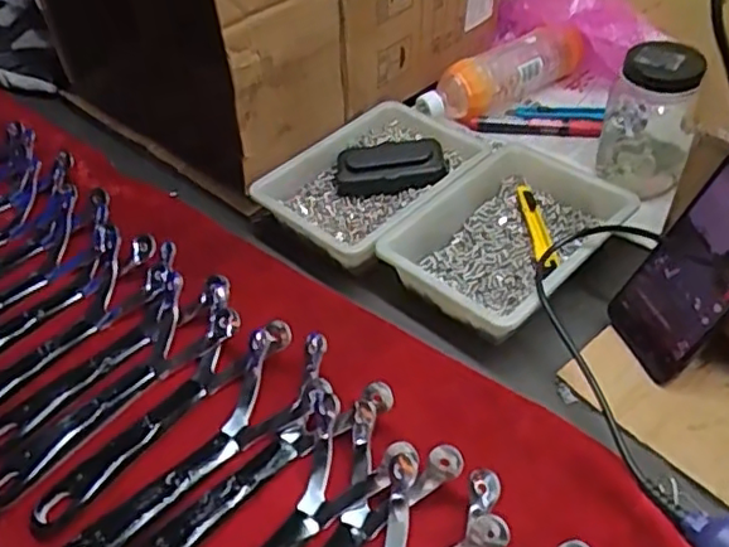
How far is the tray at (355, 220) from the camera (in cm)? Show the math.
Edge pixels: (249, 194), (491, 147)
Actual span ≈ 24.6 cm
Span in pixels = √((491 - 249)² + (194 - 147)²) = 247 px
Focal length ≈ 720 px
Distance = focal length × actual span / span in pixels = 720 × 24.6 / 247 = 71.7 cm
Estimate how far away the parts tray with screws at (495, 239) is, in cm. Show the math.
Edge pixels: (569, 163), (430, 302)
Actual span ≈ 17.7 cm
Span in pixels = √((569 - 430)² + (302 - 163)²) = 197 px
Distance = focal length × actual span / span in pixels = 720 × 17.7 / 197 = 64.7 cm
